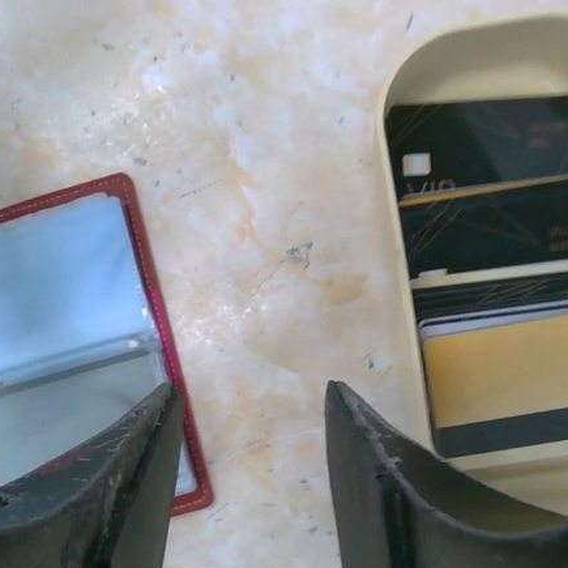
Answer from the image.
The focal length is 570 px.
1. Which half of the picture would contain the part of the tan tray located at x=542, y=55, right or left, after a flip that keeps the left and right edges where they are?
right
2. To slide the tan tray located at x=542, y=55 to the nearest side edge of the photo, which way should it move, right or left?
right
